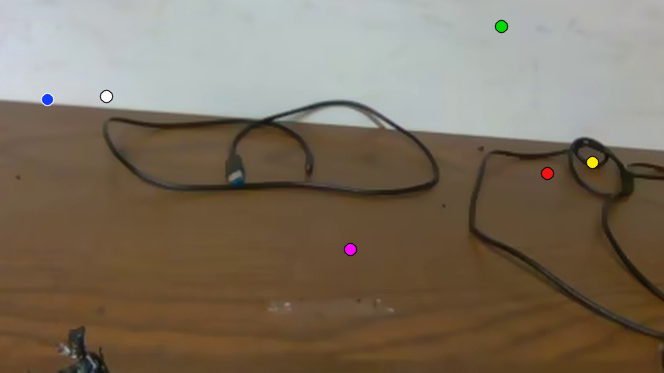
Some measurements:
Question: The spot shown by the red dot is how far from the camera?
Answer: roughly 550 mm

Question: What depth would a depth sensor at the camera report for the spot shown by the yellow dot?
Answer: roughly 592 mm

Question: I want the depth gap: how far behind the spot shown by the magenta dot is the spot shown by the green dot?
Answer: roughly 160 mm

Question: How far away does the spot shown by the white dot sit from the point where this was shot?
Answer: roughly 601 mm

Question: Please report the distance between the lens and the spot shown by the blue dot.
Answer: roughly 600 mm

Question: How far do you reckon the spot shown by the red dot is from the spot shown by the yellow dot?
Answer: roughly 83 mm

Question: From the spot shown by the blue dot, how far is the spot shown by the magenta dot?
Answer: roughly 389 mm

